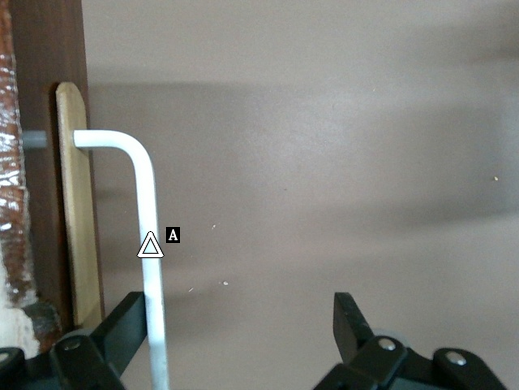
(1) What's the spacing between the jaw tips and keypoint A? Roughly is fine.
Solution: roughly 7 centimeters
